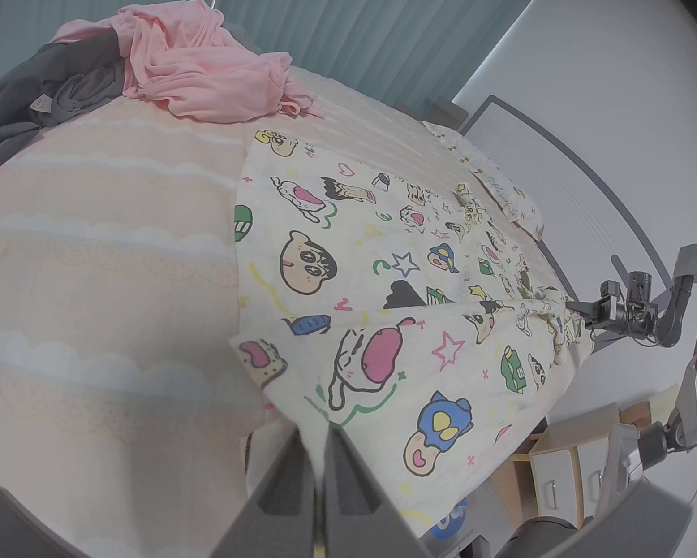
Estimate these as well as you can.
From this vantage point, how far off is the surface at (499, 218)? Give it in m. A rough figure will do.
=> Looks like 0.66 m.
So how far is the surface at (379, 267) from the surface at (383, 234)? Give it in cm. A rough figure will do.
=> I'd say 5 cm.
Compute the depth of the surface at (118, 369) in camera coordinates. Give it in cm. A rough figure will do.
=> Approximately 6 cm.
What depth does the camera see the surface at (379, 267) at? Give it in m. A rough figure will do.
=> Looks like 0.17 m.
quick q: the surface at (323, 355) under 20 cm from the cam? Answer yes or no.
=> yes
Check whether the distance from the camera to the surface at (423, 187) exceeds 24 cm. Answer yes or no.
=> yes
